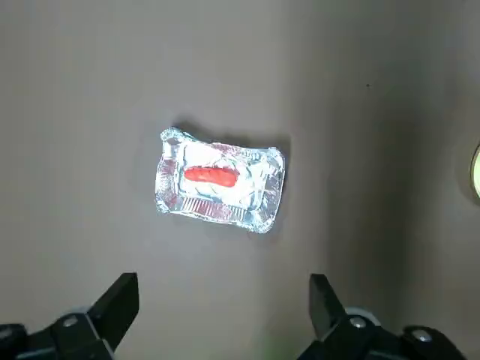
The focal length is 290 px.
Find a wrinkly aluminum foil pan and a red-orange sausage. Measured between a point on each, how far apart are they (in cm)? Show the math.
Wrinkly aluminum foil pan: pixel (247, 205), depth ≈ 54.8 cm
Red-orange sausage: pixel (222, 176), depth ≈ 53.0 cm
Offset in the image plane ≈ 7.2 cm
Depth offset = 54.8 - 53.0 = 1.8 cm
Distance = √(offset in the image plane² + depth offset²) = √(7.2² + 1.8²) = 7.4 cm
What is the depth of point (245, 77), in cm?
51.5
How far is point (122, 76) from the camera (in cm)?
52.1
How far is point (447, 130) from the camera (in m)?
0.522
